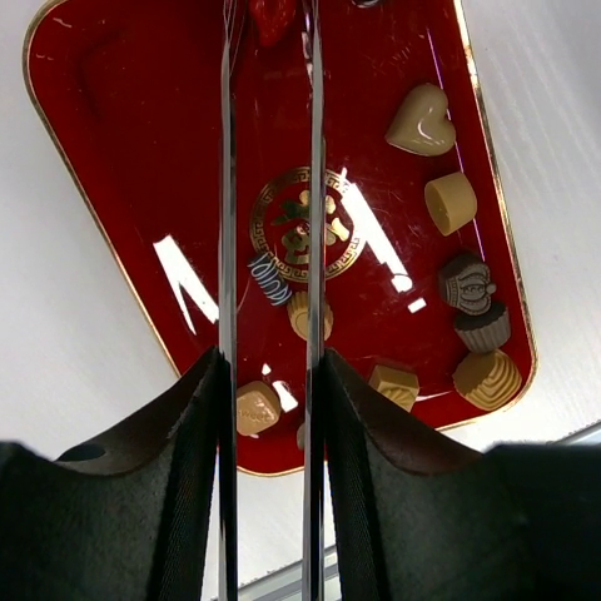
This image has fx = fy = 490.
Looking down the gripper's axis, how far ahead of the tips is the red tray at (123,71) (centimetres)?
Close to 12.8 cm.
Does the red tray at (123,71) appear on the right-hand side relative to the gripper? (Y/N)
N
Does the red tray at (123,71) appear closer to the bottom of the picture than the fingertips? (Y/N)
N.
